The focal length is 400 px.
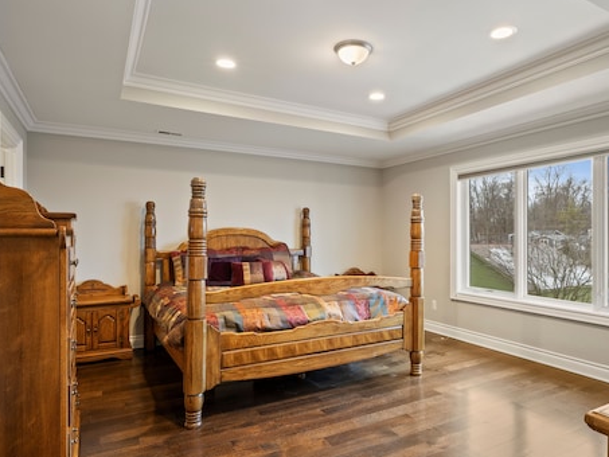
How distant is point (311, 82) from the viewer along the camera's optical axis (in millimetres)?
3456

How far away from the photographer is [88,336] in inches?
159

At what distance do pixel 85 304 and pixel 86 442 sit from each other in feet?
5.73

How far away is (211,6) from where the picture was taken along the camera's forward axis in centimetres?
236

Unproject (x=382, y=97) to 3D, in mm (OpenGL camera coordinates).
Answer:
(741, 1225, -3751)

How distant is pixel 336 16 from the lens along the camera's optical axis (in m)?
2.41

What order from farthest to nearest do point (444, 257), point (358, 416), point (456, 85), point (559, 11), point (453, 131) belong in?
point (444, 257), point (453, 131), point (456, 85), point (358, 416), point (559, 11)

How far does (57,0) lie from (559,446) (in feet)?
11.8

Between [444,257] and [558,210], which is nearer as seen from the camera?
[558,210]

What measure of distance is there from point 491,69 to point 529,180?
1.59m

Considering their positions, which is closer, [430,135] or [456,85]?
[456,85]

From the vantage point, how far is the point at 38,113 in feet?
12.8

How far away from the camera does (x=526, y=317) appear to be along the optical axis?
12.8ft

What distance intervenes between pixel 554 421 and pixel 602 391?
824mm

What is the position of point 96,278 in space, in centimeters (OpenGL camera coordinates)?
(-216, -53, -443)

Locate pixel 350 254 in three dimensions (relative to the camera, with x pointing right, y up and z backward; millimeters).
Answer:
(681, -383, -5810)

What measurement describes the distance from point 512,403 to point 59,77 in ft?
13.3

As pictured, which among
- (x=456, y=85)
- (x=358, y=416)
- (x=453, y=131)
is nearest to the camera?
(x=358, y=416)

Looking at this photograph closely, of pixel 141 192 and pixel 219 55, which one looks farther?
pixel 141 192

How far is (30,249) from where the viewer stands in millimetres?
1843

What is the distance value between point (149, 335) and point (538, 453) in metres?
3.72

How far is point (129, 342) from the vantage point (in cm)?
421

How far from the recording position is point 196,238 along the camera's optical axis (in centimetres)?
271
